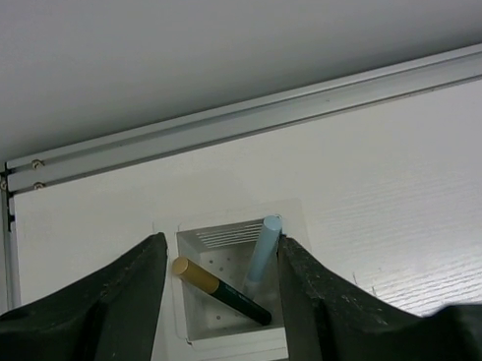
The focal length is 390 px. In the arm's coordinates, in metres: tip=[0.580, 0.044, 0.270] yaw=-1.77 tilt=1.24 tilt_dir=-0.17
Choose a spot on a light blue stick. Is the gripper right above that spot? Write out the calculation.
Light blue stick: pixel (271, 227)
Going straight down, the gripper lands at: (251, 294)
Error right in the picture ≈ 0.019 m
Error up in the picture ≈ 0.037 m
Picture right, in the arm's axes = (cos(yaw), sin(yaw)) = (cos(-1.77), sin(-1.77)) = (-0.198, -0.980)
Picture up, in the arm's axes = (-sin(yaw), cos(yaw)) = (0.980, -0.198)
Move = error right × picture right + error up × picture up = 0.019 × (-0.198, -0.980) + 0.037 × (0.980, -0.198) = (0.032, -0.026) m
Target = tip + move = (0.580, 0.044) + (0.032, -0.026) = (0.612, 0.018) m
Distance to move = √(0.032² + (-0.026)²) = 0.041 m
Lined up (within 0.02 m)? 0.041 ≥ 0.02, so no
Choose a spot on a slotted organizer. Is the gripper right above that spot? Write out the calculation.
Slotted organizer: pixel (222, 248)
Going straight down, the gripper lands at: (251, 294)
Error right in the picture ≈ -0.026 m
Error up in the picture ≈ 0.045 m
Picture right, in the arm's axes = (cos(yaw), sin(yaw)) = (cos(-1.77), sin(-1.77)) = (-0.198, -0.980)
Picture up, in the arm's axes = (-sin(yaw), cos(yaw)) = (0.980, -0.198)
Move = error right × picture right + error up × picture up = -0.026 × (-0.198, -0.980) + 0.045 × (0.980, -0.198) = (0.049, 0.017) m
Target = tip + move = (0.580, 0.044) + (0.049, 0.017) = (0.629, 0.061) m
Distance to move = √(0.049² + 0.017²) = 0.052 m
Lined up (within 0.02 m)? 0.052 ≥ 0.02, so no
